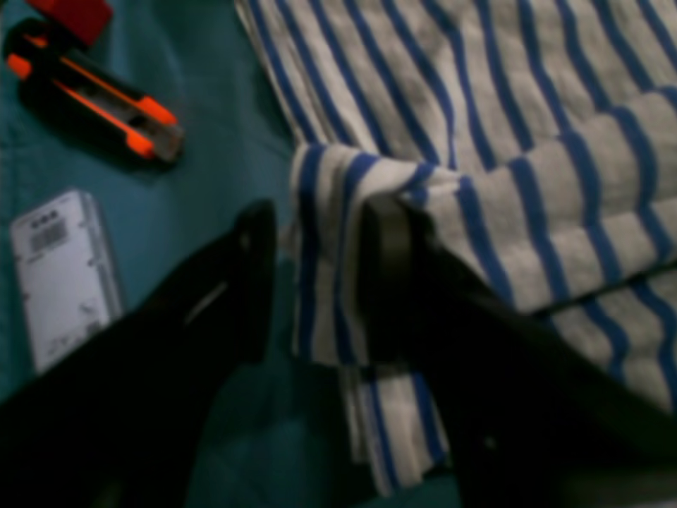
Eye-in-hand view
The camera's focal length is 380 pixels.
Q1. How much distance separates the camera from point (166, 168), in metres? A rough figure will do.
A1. 0.22 metres

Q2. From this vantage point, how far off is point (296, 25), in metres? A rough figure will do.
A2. 0.22 metres

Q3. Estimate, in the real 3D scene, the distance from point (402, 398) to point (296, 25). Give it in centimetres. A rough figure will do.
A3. 20 centimetres

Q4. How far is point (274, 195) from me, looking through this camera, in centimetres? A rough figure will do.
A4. 20 centimetres

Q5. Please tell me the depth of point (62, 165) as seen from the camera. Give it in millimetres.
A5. 233 millimetres

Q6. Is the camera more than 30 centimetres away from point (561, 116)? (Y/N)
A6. N

